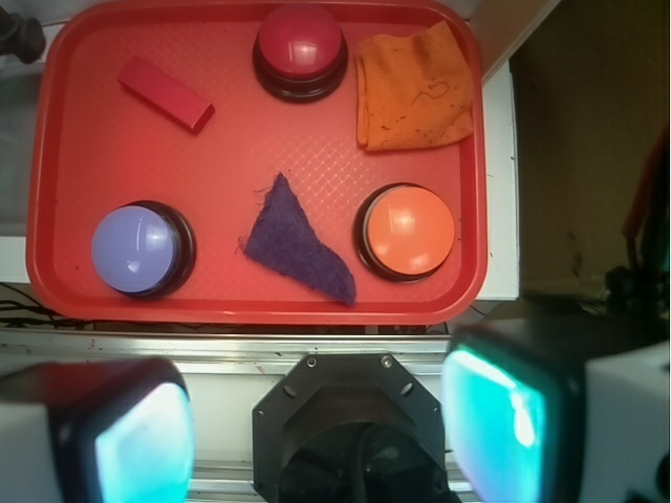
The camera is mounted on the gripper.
The actual distance between the long flat red block near (166, 93) and the lavender-blue button near (139, 248) is close to 0.137m.
The actual distance between the red textured tray near (211, 178) and the red button near (301, 47) is close to 0.131m.
The actual distance between the orange button near (408, 232) and the dark blue cloth near (299, 244) is close to 0.087m.
The actual distance between the folded orange cloth near (411, 86) and the point at (52, 305) is close to 0.359m.
The actual distance between the point at (363, 196) and the point at (536, 231) is close to 0.157m.
The actual distance between the point at (620, 101) and the point at (331, 299) is close to 0.275m.
Relative to the camera, the red textured tray near (211, 178) sits at a depth of 0.299m.
